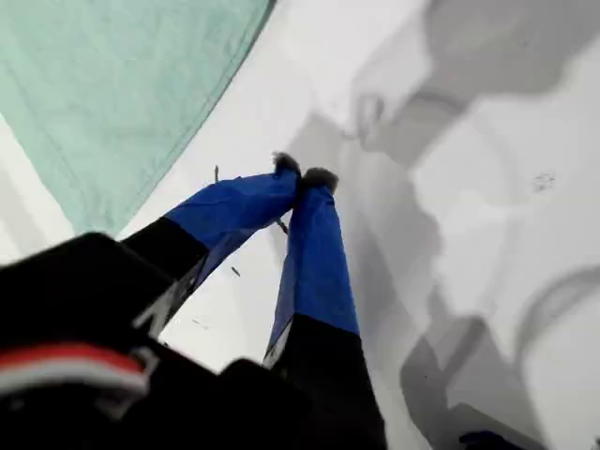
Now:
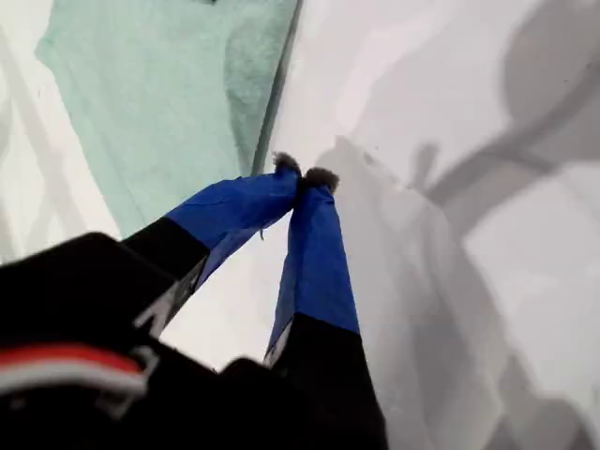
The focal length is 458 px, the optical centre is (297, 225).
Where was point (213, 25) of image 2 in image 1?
out of view
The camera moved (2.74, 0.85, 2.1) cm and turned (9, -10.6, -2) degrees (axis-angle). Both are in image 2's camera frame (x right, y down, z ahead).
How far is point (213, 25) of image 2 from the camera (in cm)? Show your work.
Same point in image 1: out of view, so can't triangulate
Estimated depth ≈ 23.3 cm
